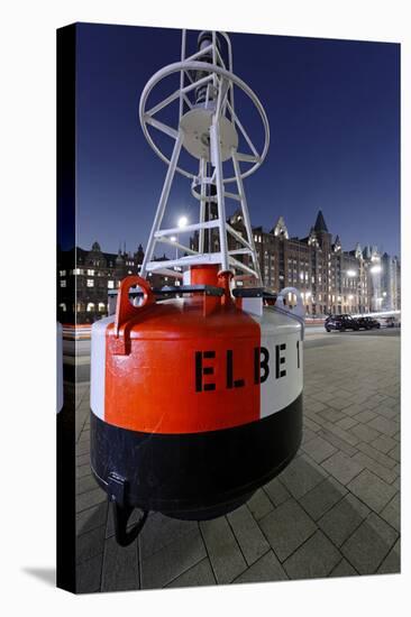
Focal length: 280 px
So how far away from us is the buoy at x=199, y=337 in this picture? 2.30 meters
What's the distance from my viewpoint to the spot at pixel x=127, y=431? 2.41 meters
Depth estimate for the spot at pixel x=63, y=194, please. 3.22 meters
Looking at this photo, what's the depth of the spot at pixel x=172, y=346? 2.28 meters
